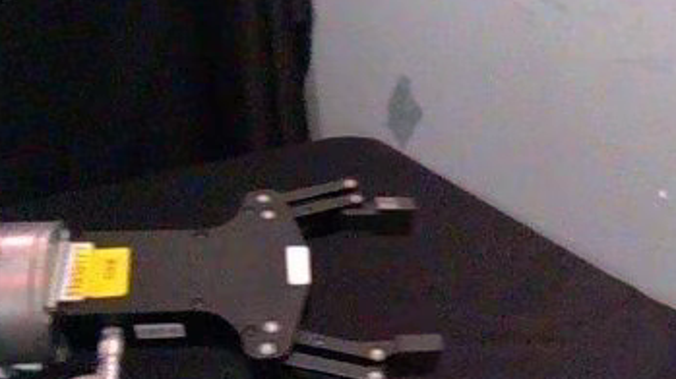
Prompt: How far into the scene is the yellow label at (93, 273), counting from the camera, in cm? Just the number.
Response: 30

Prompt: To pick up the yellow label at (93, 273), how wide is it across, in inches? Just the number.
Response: 1

